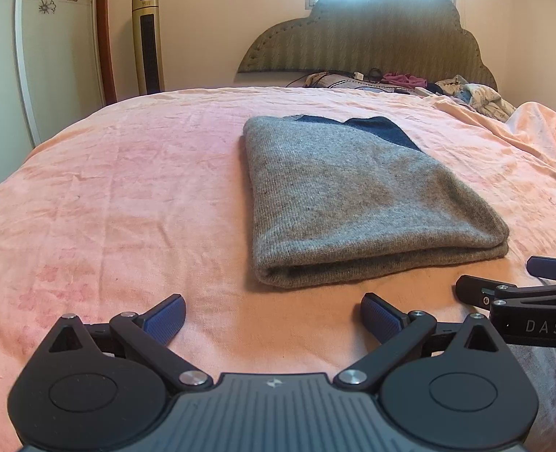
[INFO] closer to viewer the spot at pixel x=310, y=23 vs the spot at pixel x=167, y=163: the spot at pixel x=167, y=163
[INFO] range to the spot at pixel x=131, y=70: 115.1 centimeters
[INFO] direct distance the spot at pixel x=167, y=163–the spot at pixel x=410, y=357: 29.3 centimeters
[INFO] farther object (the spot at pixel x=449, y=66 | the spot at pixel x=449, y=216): the spot at pixel x=449, y=66
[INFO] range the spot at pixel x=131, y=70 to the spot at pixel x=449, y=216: 159.3 centimeters
